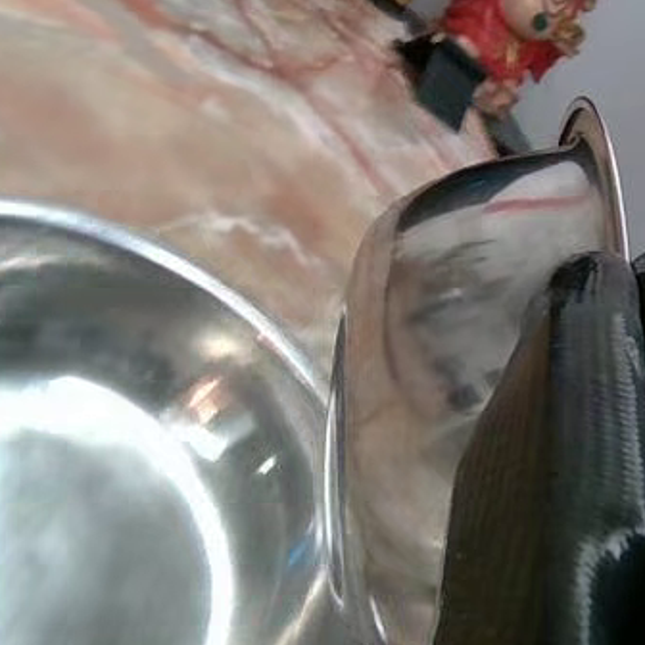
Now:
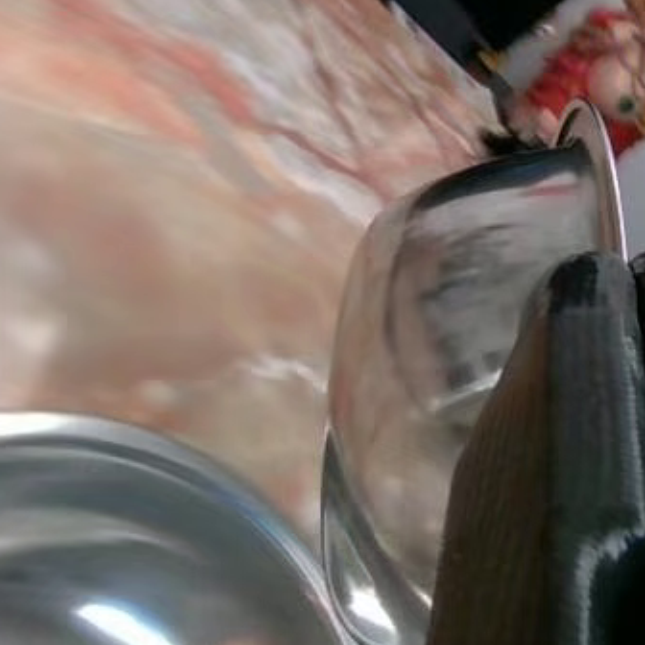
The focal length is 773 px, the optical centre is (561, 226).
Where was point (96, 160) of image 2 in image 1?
[18, 45]
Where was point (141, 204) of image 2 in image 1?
[68, 84]
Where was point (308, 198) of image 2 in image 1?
[229, 90]
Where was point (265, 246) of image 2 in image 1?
[195, 126]
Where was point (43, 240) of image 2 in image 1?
out of view
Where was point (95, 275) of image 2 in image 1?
[37, 138]
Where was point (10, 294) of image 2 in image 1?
out of view
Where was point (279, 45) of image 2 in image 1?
out of view
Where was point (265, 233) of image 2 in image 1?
[193, 116]
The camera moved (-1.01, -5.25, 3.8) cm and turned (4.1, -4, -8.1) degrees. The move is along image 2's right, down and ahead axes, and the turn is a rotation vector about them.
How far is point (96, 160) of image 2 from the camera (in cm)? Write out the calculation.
Match in image 1: (18, 45)
Lens distortion: small
Without the rotation = (18, 45) rotated by (-4.1, 4, 8.1) degrees = (128, 43)
Disparity in y = 43 - 160 = -117 px
Pixels from centre = 43 - 226 = -183 px
Depth = (focal length × move down - pixels from centre × move ahead) / disparity = (773 × (-5.25) - (-183) × 3.8) / (-117) = (-4058.25 - (-695.4)) / (-117) = -3362.85 / (-117) = 28.7 cm
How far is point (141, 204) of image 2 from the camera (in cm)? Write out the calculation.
Match in image 1: (68, 84)
Lens distortion: small
Without the rotation = (68, 84) rotated by (-4.1, 4, 8.1) degrees = (166, 84)
Disparity in y = 84 - 204 = -120 px
Pixels from centre = 84 - 226 = -142 px
Depth = (focal length × move down - pixels from centre × move ahead) / disparity = (773 × (-5.25) - (-142) × 3.8) / (-120) = (-4058.25 - (-539.6)) / (-120) = -3518.65 / (-120) = 29.3 cm
